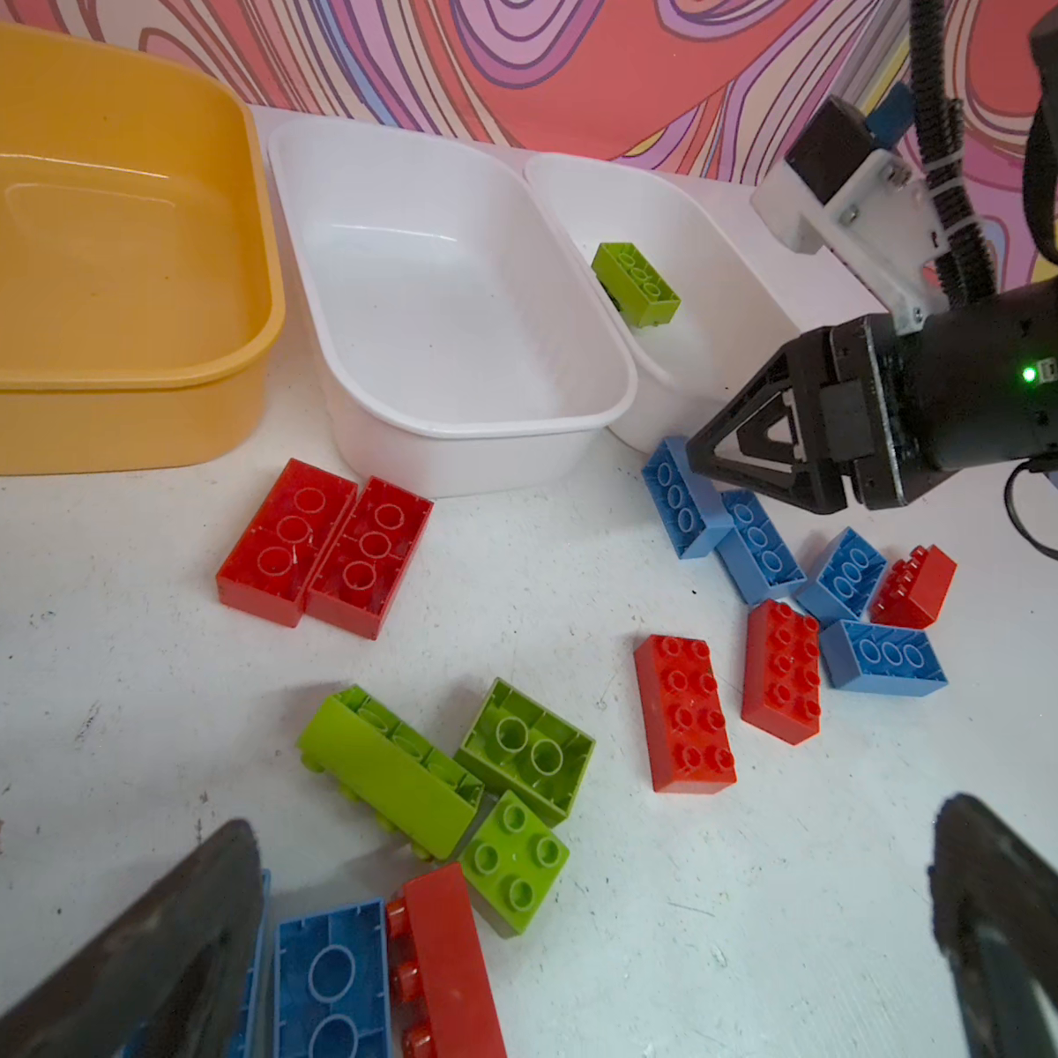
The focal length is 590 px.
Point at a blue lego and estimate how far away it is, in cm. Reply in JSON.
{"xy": [332, 981], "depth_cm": 17.7}
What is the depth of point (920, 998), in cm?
25.4
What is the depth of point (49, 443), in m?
0.23
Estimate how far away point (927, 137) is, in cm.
21.8
